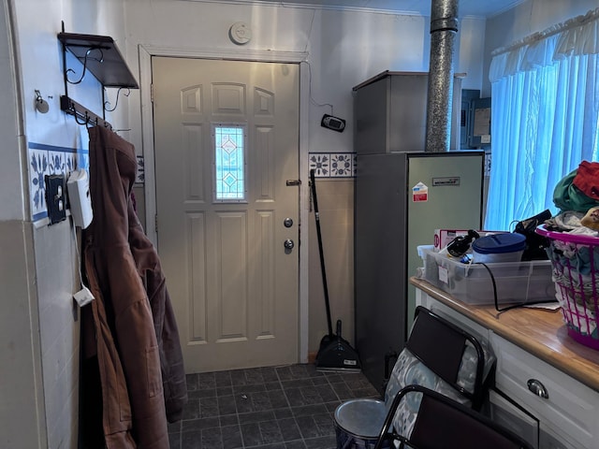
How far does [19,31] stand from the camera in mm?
1017

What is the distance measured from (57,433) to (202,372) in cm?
192

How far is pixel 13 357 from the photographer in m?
1.06

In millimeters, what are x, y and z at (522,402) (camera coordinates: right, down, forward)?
(622, 497, 1229)

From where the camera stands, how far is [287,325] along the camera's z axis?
3188mm

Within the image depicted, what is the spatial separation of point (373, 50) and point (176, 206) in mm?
1760

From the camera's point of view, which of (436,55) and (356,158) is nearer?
(436,55)

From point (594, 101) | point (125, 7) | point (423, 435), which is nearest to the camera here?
point (423, 435)

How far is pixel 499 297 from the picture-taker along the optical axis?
150cm

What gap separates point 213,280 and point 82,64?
5.63 feet

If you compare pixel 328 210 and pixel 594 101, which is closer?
pixel 594 101

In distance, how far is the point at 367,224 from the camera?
9.70 feet

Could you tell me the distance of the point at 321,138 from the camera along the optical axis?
3125 millimetres

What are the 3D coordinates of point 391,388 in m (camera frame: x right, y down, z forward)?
(0.35, 0.62, 1.67)

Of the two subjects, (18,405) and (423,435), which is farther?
(423,435)

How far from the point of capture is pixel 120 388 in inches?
55.6

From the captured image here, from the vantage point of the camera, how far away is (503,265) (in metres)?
1.49

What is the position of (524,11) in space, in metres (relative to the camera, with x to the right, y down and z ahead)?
(1.45, -1.37, 2.84)

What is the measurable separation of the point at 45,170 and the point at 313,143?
2.14 meters

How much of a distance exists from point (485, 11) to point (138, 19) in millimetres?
2359

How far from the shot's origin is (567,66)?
2.39m

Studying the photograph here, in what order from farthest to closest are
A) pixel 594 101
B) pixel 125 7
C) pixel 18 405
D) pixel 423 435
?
pixel 125 7
pixel 594 101
pixel 423 435
pixel 18 405

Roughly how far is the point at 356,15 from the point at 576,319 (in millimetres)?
2609
